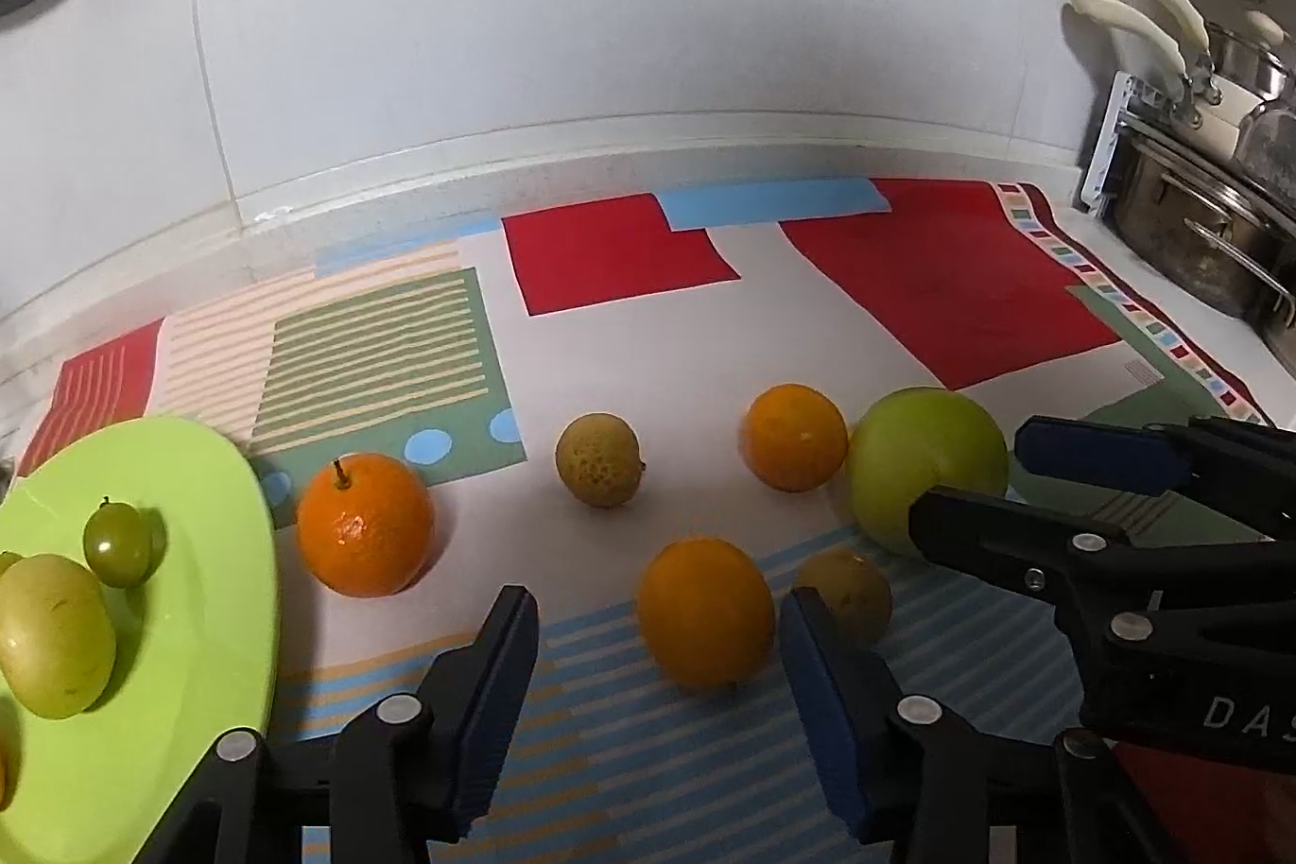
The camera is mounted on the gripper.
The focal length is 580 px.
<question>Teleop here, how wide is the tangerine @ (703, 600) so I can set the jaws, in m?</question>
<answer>0.031 m</answer>
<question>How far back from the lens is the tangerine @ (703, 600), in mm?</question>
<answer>126 mm</answer>
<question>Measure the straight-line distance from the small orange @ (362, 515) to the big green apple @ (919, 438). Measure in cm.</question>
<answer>14.6 cm</answer>
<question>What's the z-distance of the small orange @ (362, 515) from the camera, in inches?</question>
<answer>5.3 in</answer>
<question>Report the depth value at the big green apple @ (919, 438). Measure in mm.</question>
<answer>142 mm</answer>
